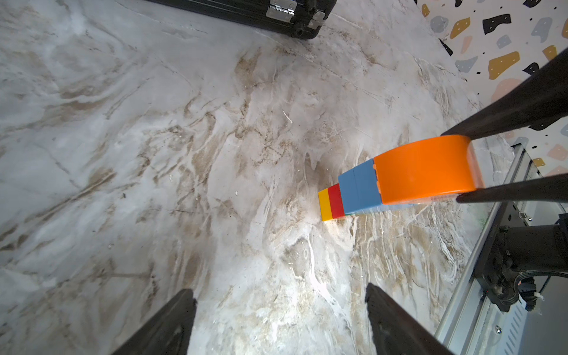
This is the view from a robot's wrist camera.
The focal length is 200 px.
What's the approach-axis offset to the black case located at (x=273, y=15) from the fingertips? 238 millimetres.
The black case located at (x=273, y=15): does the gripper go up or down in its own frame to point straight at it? Up.
